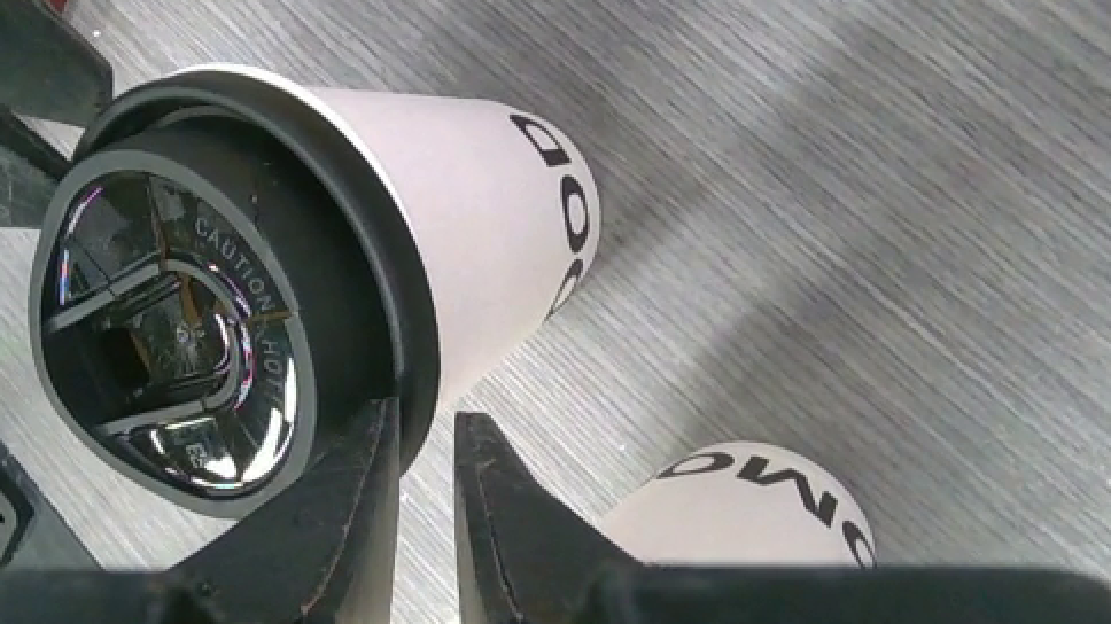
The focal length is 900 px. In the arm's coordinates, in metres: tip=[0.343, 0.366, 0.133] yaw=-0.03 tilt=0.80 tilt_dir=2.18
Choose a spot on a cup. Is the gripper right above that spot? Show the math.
Cup: pixel (276, 253)
Spot straight below the gripper: (438, 421)
Offset right in the picture ≈ -0.017 m
Offset up in the picture ≈ 0.031 m
Picture right, in the arm's axes = (cos(yaw), sin(yaw)) = (cos(-0.03), sin(-0.03)) = (1.000, -0.030)
Picture up, in the arm's axes = (-sin(yaw), cos(yaw)) = (0.030, 1.000)
Move = offset right × picture right + offset up × picture up = -0.017 × (1.000, -0.030) + 0.031 × (0.030, 1.000) = (-0.016, 0.032) m
Goal = tip + move = (0.343, 0.366) + (-0.016, 0.032) = (0.327, 0.398) m
Length of the move = √((-0.016)² + 0.032²) = 0.036 m
Lined up (within 0.02 m)? 0.036 ≥ 0.02, so no
